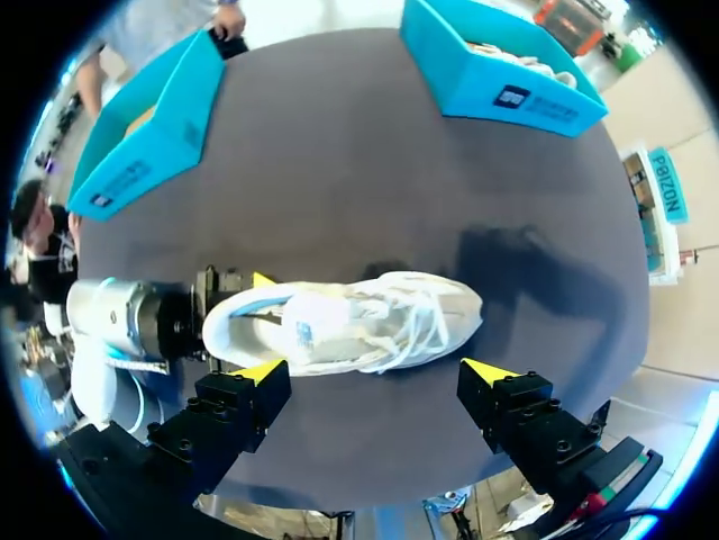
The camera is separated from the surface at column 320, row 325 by 7.4 inches.
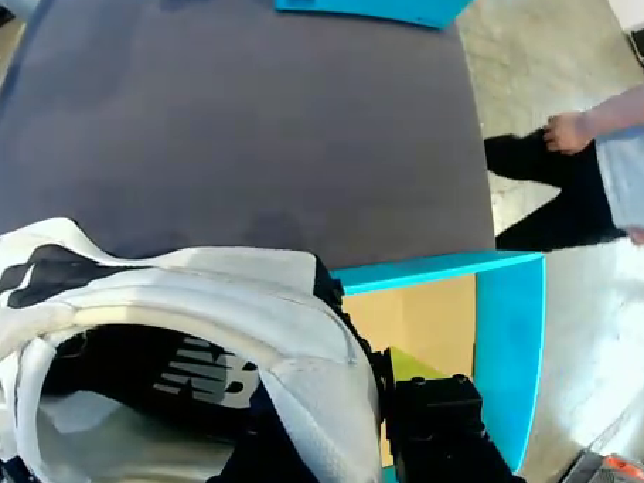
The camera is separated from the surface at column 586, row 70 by 59.6 inches.
